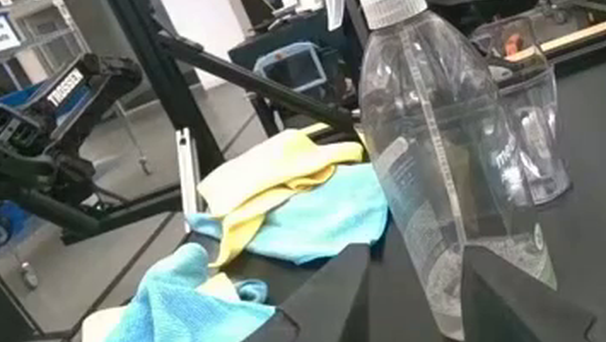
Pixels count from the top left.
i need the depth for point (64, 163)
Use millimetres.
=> 865 millimetres.
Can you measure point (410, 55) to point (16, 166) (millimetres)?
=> 683 millimetres.
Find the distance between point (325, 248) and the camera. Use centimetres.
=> 50.0 centimetres.
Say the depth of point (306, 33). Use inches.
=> 102.8 inches.
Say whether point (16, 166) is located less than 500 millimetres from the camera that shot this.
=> No.
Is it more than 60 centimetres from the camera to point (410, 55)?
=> No.
